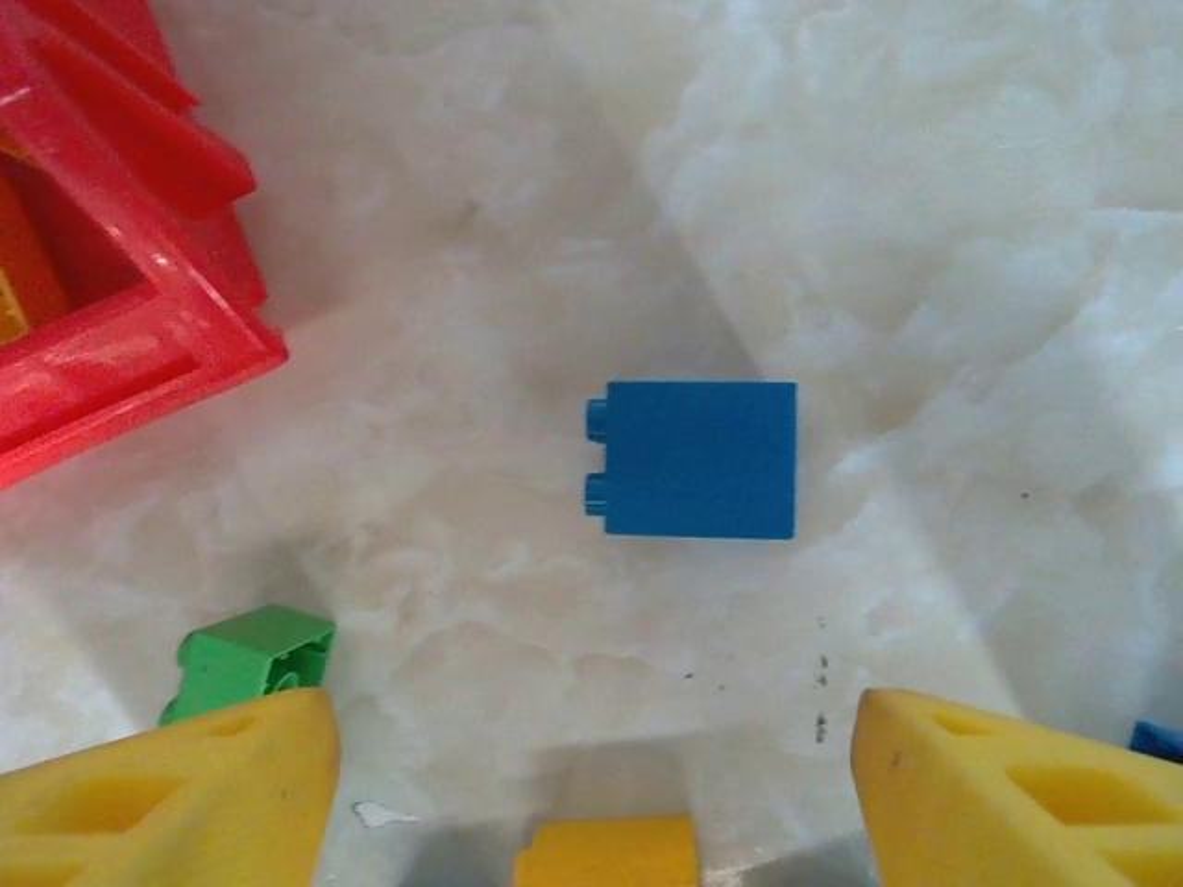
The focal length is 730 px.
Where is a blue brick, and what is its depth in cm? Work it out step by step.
Position in the image: (694, 459)
Opposite edges: (605, 461), (797, 461)
Size in pixels = 797 - 605 = 192 px
Real size ~ 3.9 cm
Depth = focal length * real size / size in pixels = 730 * 3.9 / 192 = 14.8 cm
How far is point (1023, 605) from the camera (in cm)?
17.0
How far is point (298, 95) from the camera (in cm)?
19.2
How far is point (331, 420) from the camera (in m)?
0.189
